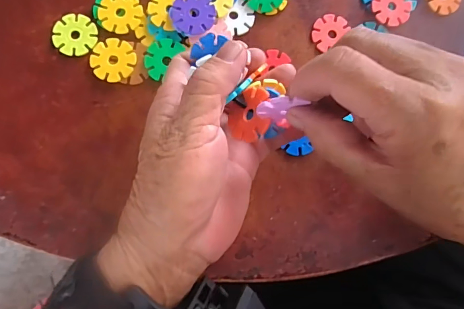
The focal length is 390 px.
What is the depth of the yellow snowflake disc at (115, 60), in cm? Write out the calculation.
Endpoints: (88, 60), (137, 60)
Actual size: about 3.5 cm
Apparent size = 137 - 88 = 49 px
Distance from the camera = focal length * actual size / apparent size = 390 * 3.5 / 49 = 27.9 cm
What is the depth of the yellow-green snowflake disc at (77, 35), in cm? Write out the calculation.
Endpoints: (51, 35), (97, 35)
Actual size: about 3.4 cm
Apparent size = 97 - 51 = 46 px
Distance from the camera = focal length * actual size / apparent size = 390 * 3.4 / 46 = 28.8 cm
